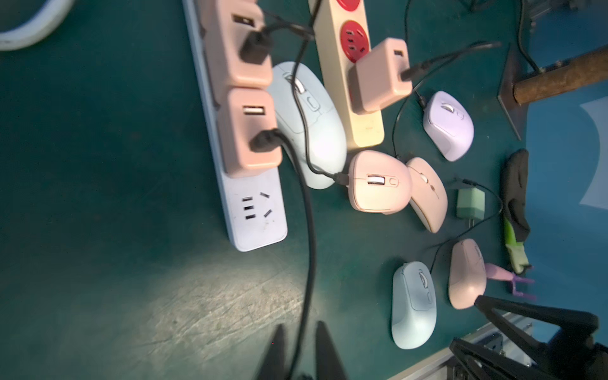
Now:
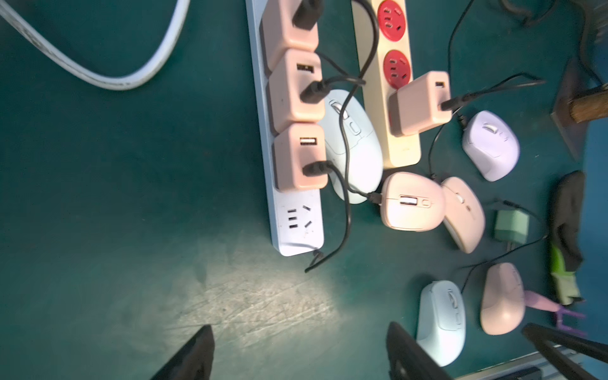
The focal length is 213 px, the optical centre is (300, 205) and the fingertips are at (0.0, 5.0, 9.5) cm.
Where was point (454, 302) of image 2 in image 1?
[425, 282]
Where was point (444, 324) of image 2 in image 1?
[417, 305]
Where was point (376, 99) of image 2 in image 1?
[335, 74]
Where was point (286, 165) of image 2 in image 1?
[229, 140]
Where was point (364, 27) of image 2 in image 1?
out of view
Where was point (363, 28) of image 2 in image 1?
out of view
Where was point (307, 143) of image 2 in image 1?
[253, 113]
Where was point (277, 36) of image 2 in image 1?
out of view
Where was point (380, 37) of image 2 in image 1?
[334, 3]
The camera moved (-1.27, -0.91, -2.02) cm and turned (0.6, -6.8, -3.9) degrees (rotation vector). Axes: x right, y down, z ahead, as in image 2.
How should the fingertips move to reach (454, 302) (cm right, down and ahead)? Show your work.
Same point in image 1: (425, 282)
Lens distortion: small
Corrected for the turn = (425, 282) rotated by (-0.6, 6.8, 3.9) degrees = (456, 301)
Disparity in x = 456 - 454 = 2 px, too small to triangulate
Depth ~ 26.8 cm
Right of the camera ~ 19.6 cm
Down from the camera ~ 11.4 cm
From the fingertips = (right, down, depth) - fingertips = (19.6, 11.4, 26.8) - (0.0, 5.0, 9.5) = (19.6, 6.4, 17.3) cm
Would the fingertips close on that exact spot? no
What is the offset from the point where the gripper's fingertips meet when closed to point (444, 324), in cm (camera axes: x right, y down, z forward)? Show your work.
Same point in image 1: (417, 305)
Lens distortion: small
Corrected for the turn = (417, 305) rotated by (-0.6, 6.8, 3.9) degrees = (445, 325)
Disparity in x = 445 - 444 = 1 px, too small to triangulate
Depth ~ 25.5 cm
Right of the camera ~ 17.4 cm
Down from the camera ~ 13.3 cm
From the fingertips = (right, down, depth) - fingertips = (17.4, 13.3, 25.5) - (0.0, 5.0, 9.5) = (17.4, 8.3, 16.0) cm
Would the fingertips close on that exact spot? no
